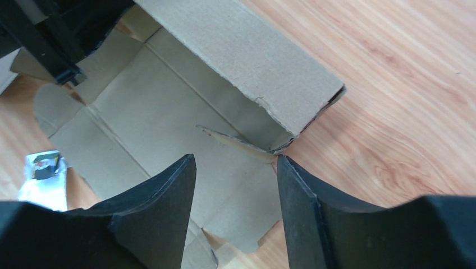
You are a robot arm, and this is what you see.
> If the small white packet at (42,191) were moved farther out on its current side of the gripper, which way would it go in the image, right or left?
left
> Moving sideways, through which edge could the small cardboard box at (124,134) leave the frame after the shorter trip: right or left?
left
